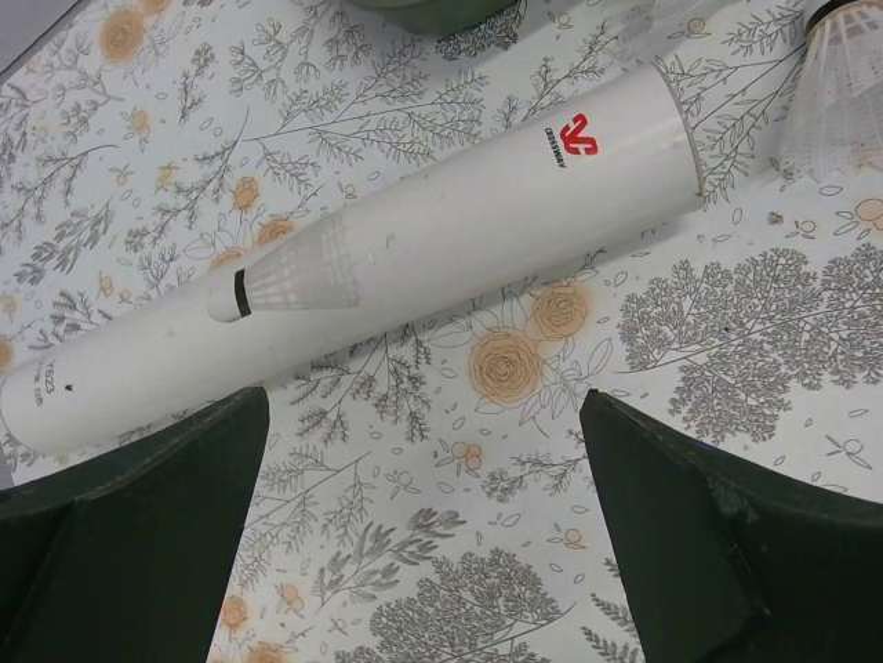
- the white shuttlecock at pixel (305, 275) depth along approach from fingertips (millimeters): 102
- the white shuttlecock at pixel (305, 275) lateral position vs fingertips (millimeters; positive means right): -58
